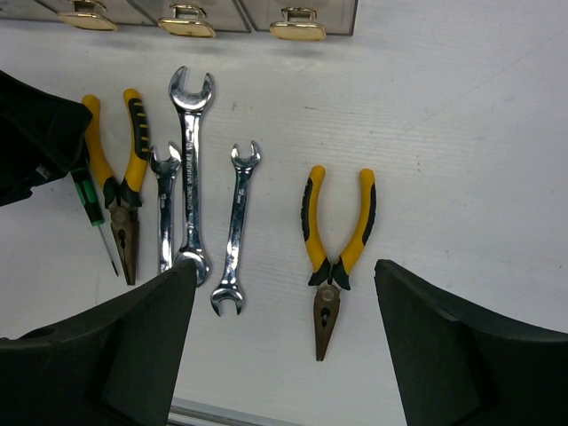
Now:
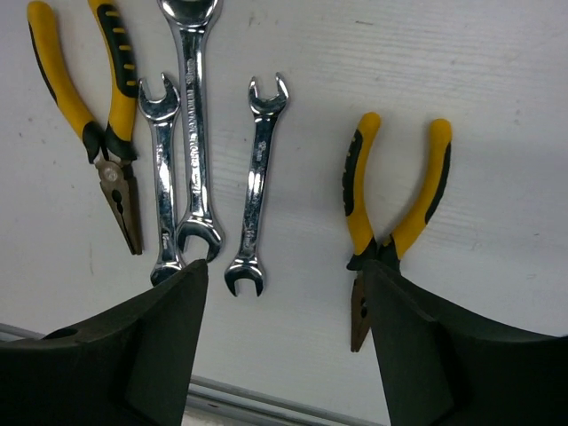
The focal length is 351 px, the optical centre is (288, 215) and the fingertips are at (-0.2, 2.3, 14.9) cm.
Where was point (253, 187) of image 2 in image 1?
[234, 223]
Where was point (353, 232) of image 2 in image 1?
[311, 254]
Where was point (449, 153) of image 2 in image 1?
[374, 192]
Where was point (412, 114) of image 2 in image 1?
[347, 167]
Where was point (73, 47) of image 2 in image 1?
[107, 126]
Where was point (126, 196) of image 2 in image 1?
[129, 235]
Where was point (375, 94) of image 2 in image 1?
[321, 154]
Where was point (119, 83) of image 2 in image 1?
[136, 150]
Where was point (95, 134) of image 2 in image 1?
[113, 186]
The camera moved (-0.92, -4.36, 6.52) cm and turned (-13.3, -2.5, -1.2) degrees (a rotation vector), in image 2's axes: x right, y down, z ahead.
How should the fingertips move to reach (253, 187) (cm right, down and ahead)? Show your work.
Match in image 1: (234, 223)
Lens distortion: small
With the camera's turn undone = (234, 223) rotated by (13.3, 2.5, 1.2) degrees = (249, 140)
Disparity in y = 140 − 187 = -47 px
Pixels from centre = 140 − 215 = -75 px
Depth = (focal length × move down − pixels from centre × move ahead) ÷ disparity = (351 × (-4.36) − (-75) × 6.52) ÷ (-47) = (-1530.36 − (-489)) ÷ (-47) = -1041.36 ÷ (-47) = 22.2 cm
Right of the camera = (x − centre x) × depth ÷ focal length = (253 − 288) × 22.2 ÷ 351 = -2.2 cm
Down from the camera = (y − centre y) × depth ÷ focal length = (187 − 215) × 22.2 ÷ 351 = -1.8 cm
From the fingertips = (right, down, depth) − fingertips = (-2.2, -1.8, 22.2) − (-0.2, 2.3, 14.9) = (-2.0, -4.1, 7.3) cm
Between the fingers? no
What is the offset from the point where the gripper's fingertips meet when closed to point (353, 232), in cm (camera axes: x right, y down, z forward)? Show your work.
Match in image 1: (311, 254)
Lens distortion: small
With the camera's turn undone = (311, 254) rotated by (13.3, 2.5, 1.2) degrees = (327, 173)
Disparity in y = 173 − 232 = -59 px
Pixels from centre = 173 − 215 = -42 px
Depth = (focal length × move down − pixels from centre × move ahead) ÷ disparity = (351 × (-4.36) − (-42) × 6.52) ÷ (-59) = (-1530.36 − (-273.84)) ÷ (-59) = -1256.52 ÷ (-59) = 21.3 cm
Right of the camera = (x − centre x) × depth ÷ focal length = (353 − 288) × 21.3 ÷ 351 = 3.9 cm
Down from the camera = (y − centre y) × depth ÷ focal length = (232 − 215) × 21.3 ÷ 351 = 1.0 cm
From the fingertips = (right, down, depth) − fingertips = (3.9, 1.0, 21.3) − (-0.2, 2.3, 14.9) = (4.1, -1.3, 6.4) cm
Between the fingers? no
